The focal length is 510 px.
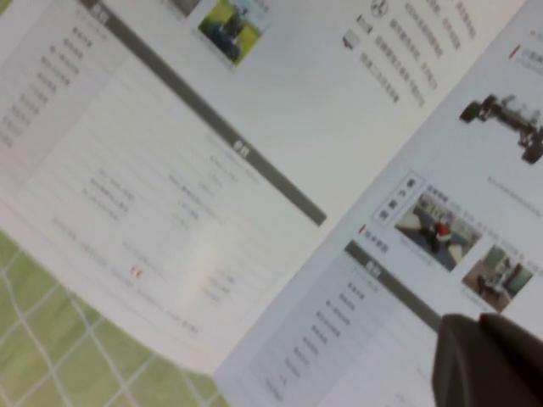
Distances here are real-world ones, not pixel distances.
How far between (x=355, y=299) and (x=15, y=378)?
0.269m

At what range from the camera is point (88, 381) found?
1.194ft

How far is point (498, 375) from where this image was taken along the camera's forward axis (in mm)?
89

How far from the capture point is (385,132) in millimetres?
305

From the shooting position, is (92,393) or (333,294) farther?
(92,393)

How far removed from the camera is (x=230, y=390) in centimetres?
30.5

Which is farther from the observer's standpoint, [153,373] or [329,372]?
[153,373]

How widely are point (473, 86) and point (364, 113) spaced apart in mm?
64

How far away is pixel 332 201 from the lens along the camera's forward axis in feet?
1.002

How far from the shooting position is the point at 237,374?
306 mm

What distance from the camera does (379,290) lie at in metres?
0.284

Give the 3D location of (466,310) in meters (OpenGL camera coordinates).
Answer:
(0.102, -0.050, -0.270)

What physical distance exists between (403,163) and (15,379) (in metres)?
0.321

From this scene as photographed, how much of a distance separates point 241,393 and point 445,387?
0.209 meters

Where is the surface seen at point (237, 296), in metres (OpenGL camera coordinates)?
(-0.019, -0.050, -0.312)

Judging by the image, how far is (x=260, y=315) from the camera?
0.308 meters

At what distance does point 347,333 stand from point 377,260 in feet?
0.143

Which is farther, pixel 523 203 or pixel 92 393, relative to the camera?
pixel 92 393

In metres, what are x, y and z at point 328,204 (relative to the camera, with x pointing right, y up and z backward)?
(0.035, 0.006, -0.305)

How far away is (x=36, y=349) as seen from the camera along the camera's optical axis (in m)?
0.388

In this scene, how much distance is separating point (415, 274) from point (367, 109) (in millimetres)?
99
